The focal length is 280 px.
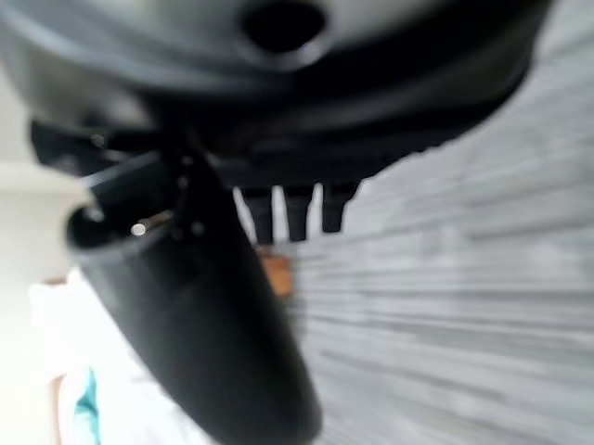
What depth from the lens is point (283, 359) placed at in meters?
0.070

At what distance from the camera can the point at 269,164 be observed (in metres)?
0.069

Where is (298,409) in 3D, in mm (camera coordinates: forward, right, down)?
(74, 1, 47)

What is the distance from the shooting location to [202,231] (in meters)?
0.056

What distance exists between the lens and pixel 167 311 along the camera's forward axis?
0.182ft

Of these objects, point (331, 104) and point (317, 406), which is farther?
point (317, 406)

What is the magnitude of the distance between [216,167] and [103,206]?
0.081 ft

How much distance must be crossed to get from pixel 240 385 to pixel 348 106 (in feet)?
0.208

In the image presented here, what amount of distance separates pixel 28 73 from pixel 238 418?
0.263 feet

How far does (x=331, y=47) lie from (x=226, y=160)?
0.031 m

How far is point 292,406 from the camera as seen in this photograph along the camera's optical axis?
0.238ft

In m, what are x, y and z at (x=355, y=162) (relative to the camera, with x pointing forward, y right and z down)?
(0.074, 0.016, -0.018)

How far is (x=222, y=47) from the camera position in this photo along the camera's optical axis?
4.4 cm

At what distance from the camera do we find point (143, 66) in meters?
0.043

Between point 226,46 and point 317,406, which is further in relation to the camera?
point 317,406

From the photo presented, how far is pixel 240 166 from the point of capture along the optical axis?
0.069 meters

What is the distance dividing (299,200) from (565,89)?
560mm

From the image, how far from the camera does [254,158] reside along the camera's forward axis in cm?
6.4

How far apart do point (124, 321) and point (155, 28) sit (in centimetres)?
5.1

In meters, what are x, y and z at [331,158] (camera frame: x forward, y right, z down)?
(0.069, 0.009, -0.018)

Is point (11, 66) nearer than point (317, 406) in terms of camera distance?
Yes
